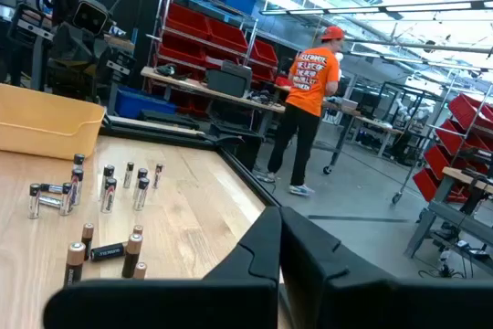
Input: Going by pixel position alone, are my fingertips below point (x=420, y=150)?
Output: yes
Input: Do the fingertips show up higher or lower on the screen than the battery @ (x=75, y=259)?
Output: higher
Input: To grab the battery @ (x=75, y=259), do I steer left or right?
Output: left
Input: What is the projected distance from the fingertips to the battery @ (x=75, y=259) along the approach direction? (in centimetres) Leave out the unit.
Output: 12.6
